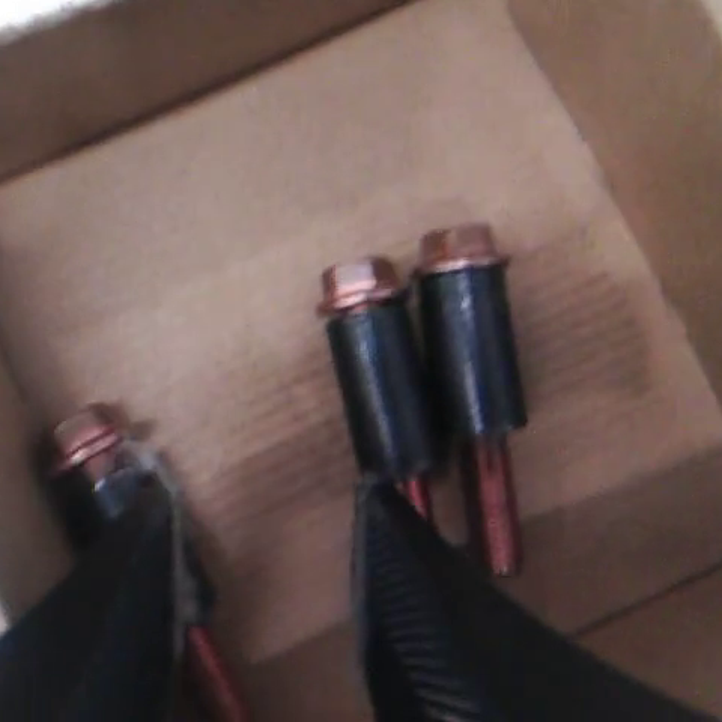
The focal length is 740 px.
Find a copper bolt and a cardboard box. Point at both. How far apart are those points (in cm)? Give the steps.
Copper bolt: pixel (367, 282), depth ~ 14.9 cm
Cardboard box: pixel (66, 214), depth ~ 16.7 cm
Difference in the image plane ~ 6.7 cm
Depth difference = 16.7 - 14.9 = 1.8 cm
Total distance = sqrt(difference in the image plane**2 + depth difference**2) = sqrt(6.7**2 + 1.8**2) = 6.9 cm
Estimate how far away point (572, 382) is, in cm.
16.6
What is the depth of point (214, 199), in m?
0.167
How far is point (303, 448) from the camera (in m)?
0.164
